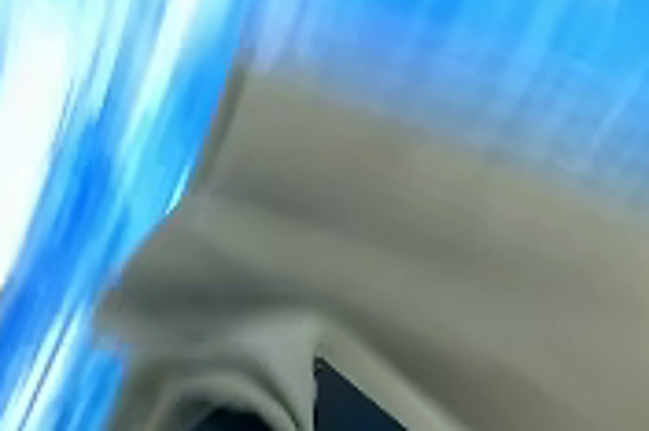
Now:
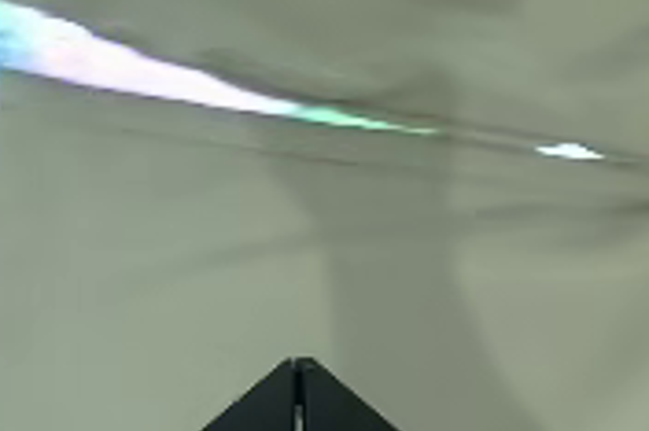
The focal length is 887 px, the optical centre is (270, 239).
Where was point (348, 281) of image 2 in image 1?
out of view
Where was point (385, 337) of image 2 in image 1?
out of view
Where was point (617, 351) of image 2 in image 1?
out of view
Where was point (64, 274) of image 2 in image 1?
out of view
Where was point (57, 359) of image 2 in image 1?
out of view
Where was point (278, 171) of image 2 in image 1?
out of view
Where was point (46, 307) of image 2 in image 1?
out of view
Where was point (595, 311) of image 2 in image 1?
out of view
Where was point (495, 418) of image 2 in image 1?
out of view
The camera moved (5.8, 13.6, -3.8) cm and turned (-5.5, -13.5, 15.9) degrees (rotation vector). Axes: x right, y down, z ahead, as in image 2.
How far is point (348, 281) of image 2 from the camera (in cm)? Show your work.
In image 1: out of view, so can't triangulate
Estimated depth ~ 31.0 cm
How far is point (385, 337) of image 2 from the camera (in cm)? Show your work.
In image 1: out of view, so can't triangulate
Estimated depth ~ 31.2 cm
